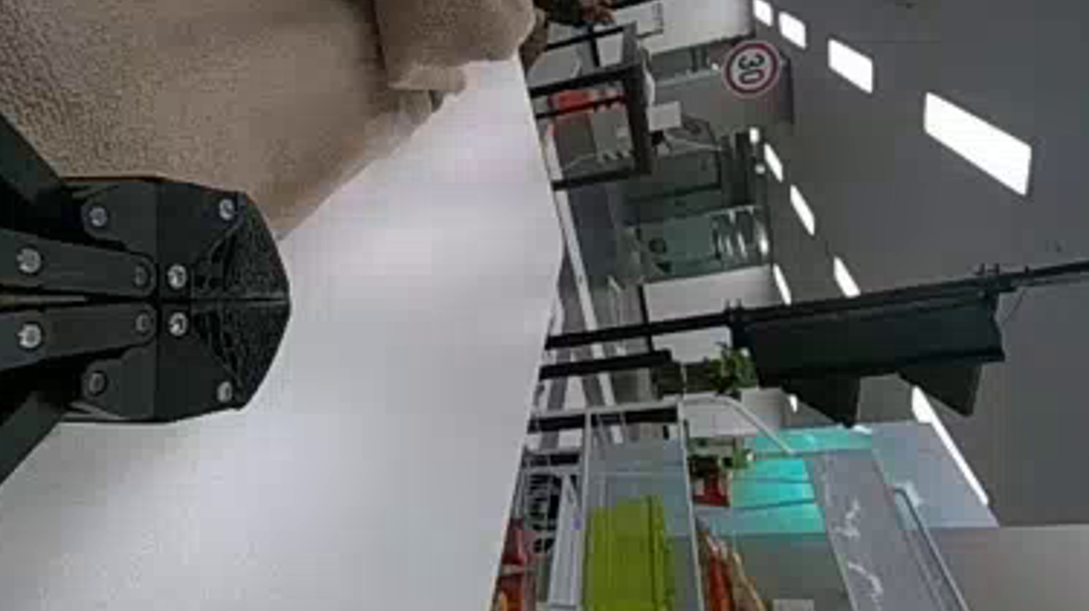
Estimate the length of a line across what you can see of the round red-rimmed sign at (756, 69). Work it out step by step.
Actual size ≈ 45.4 cm
Endpoints: (725, 69), (780, 69)
Size in pixels = 780 - 725 = 55 px
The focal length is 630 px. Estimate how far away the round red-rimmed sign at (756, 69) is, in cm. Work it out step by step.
Distance = focal length * actual size / size in pixels = 630 * 45.4 / 55 = 520.0 cm
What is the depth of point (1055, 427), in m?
3.40
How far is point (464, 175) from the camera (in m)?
0.59
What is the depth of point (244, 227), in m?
0.18
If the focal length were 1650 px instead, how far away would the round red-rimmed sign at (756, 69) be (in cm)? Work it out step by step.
Distance = focal length * actual size / size in pixels = 1650 * 45.4 / 55 = 1362.0 cm
